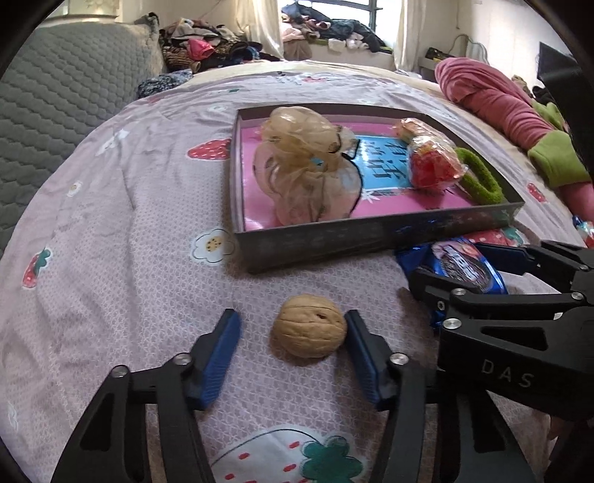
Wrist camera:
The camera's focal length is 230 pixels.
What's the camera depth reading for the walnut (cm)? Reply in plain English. Close to 9.9 cm.
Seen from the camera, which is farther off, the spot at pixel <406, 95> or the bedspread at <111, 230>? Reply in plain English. The spot at pixel <406, 95>, it's more distant.
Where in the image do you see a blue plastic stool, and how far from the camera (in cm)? This image doesn't seem to have a blue plastic stool in it.
